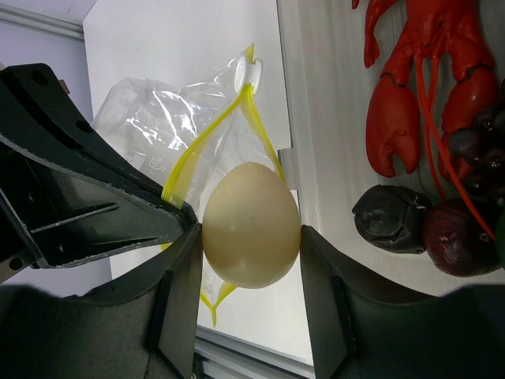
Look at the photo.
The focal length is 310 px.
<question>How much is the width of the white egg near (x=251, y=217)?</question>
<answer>Somewhere near 1.7 inches.</answer>
